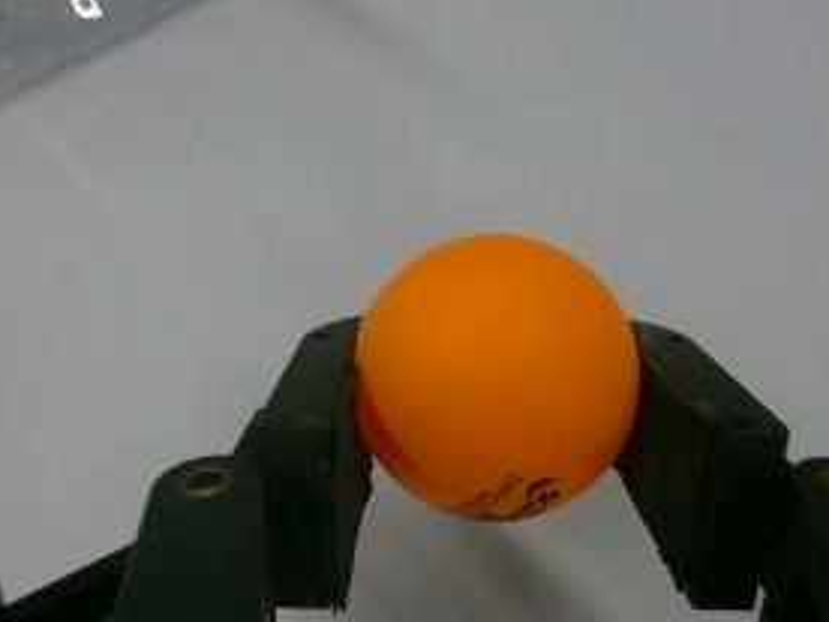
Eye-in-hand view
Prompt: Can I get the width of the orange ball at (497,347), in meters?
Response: About 0.035 m

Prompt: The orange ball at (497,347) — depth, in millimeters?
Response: About 71 mm

